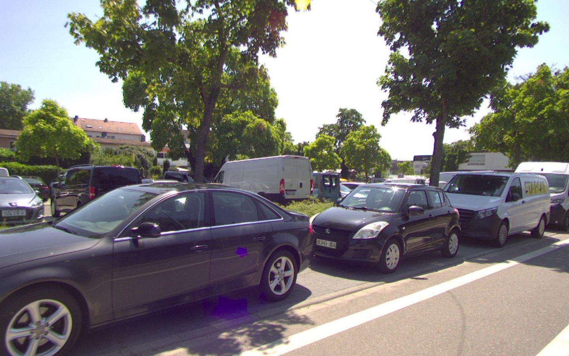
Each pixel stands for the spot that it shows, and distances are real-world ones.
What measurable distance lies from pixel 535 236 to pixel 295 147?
5805 centimetres

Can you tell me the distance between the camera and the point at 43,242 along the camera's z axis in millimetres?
3223

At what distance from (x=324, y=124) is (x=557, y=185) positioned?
175ft

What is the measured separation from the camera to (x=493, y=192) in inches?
417

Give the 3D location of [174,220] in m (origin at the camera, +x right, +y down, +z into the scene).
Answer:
(-1.52, 0.56, 5.23)

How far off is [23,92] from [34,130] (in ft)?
180

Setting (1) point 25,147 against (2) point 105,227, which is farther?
(1) point 25,147

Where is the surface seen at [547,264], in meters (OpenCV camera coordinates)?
(5.11, 1.63, 8.05)

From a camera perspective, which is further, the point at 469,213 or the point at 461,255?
the point at 469,213

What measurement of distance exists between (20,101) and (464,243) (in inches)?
3265

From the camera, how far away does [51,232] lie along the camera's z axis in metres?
3.48

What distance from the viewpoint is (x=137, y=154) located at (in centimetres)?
5810

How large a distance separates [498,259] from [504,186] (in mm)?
3096

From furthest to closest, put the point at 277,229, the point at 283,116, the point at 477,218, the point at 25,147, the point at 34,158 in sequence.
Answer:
the point at 283,116 > the point at 34,158 > the point at 25,147 > the point at 477,218 > the point at 277,229

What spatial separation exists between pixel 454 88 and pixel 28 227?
1246cm

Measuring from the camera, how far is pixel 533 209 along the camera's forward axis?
37.7ft

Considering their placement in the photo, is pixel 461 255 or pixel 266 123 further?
pixel 266 123

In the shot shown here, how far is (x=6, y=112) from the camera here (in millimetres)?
66548

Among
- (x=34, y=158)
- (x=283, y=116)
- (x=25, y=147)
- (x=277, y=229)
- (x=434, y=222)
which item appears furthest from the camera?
(x=283, y=116)

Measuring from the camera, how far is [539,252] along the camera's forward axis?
9.61 meters

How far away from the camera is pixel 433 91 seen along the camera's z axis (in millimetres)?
14052

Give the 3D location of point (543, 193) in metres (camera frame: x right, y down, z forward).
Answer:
(7.68, 0.47, 12.32)

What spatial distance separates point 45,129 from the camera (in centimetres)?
2541
